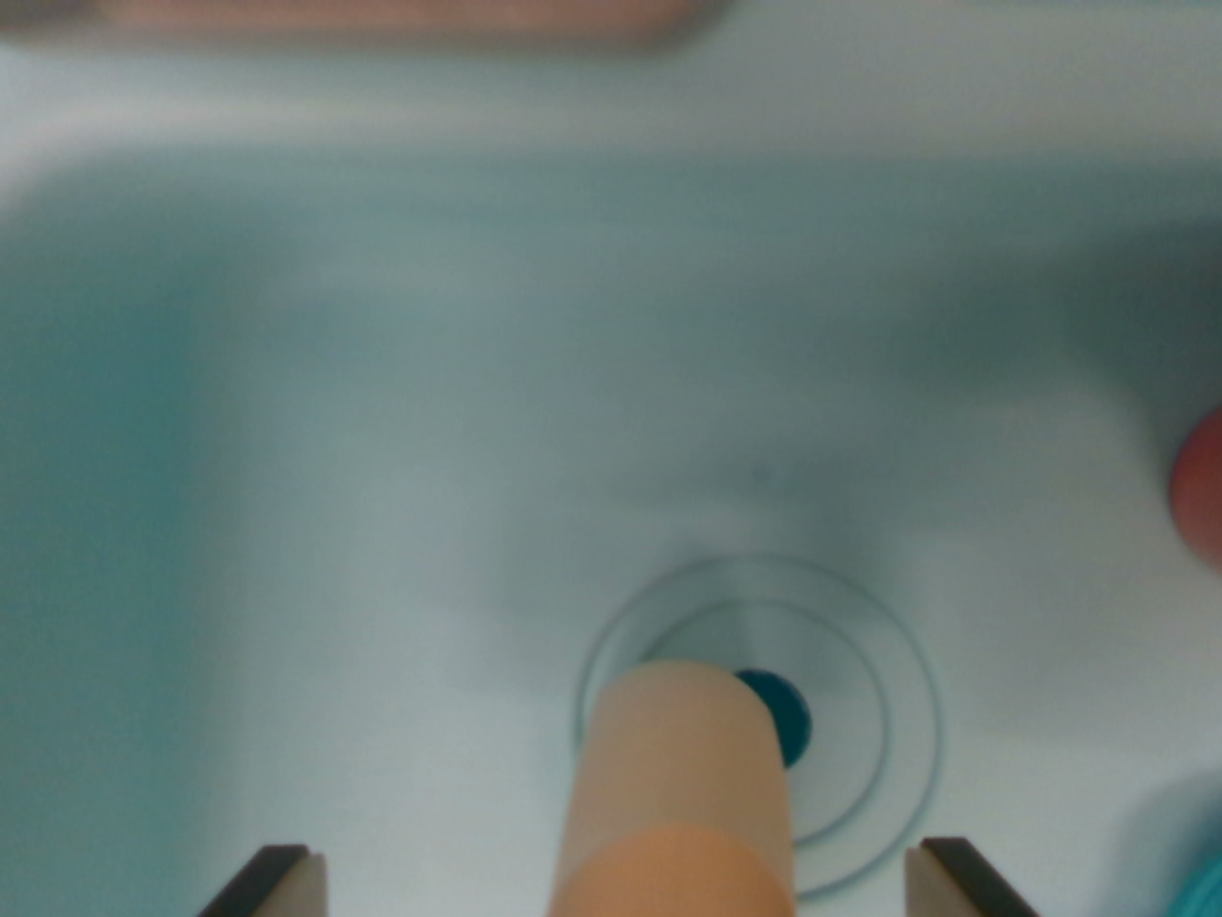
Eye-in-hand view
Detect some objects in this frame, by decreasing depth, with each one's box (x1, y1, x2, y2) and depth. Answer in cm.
- teal round object: [735, 669, 811, 768]; 19.3 cm
- orange cylinder: [550, 661, 794, 917]; 12.9 cm

